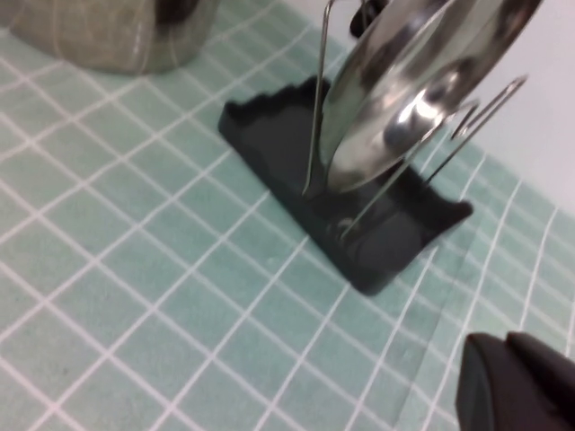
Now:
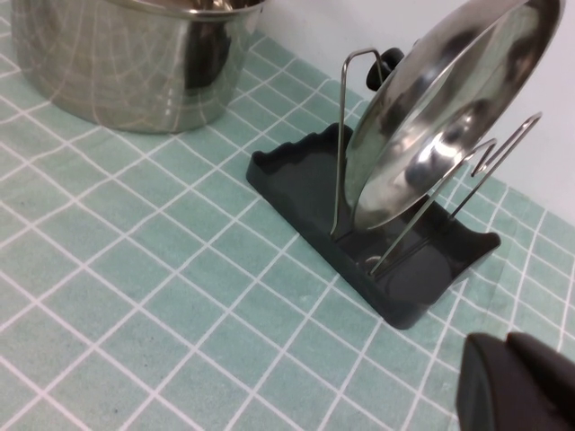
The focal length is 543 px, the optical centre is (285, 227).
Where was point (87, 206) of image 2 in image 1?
[44, 150]
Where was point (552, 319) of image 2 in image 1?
[518, 291]
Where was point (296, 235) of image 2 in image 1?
[266, 193]
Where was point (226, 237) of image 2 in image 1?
[193, 191]
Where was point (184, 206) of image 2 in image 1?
[150, 156]
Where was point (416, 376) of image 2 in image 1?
[378, 344]
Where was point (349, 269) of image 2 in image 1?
[318, 232]
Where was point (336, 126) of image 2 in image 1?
[316, 78]
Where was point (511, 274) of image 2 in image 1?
[481, 244]
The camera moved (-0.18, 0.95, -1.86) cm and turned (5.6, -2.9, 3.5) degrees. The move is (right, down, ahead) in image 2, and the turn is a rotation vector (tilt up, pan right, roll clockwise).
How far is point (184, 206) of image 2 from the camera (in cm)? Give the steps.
In image 1: (150, 156)
Lens distortion: small
Without the rotation = (150, 156) rotated by (-5.6, 2.9, -3.5) degrees = (177, 217)
Disparity in y = 217 - 206 = 11 px
Pixels from centre = 217 - 227 = -10 px
Depth = (focal length * move down - pixels from centre * move ahead) / disparity = (543 * 0.95 - (-10) * (-1.86)) / 11 = (515.85 - 18.6) / 11 = 497.25 / 11 = 45.2 cm
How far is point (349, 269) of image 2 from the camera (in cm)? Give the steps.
In image 1: (318, 232)
Lens distortion: small
Without the rotation = (318, 232) rotated by (-5.6, 2.9, -3.5) degrees = (348, 283)
Disparity in y = 283 - 269 = 14 px
Pixels from centre = 283 - 227 = 56 px
Depth = (focal length * move down - pixels from centre * move ahead) / disparity = (543 * 0.95 - 56 * (-1.86)) / 14 = (515.85 - (-104.16)) / 14 = 620.01 / 14 = 44.3 cm
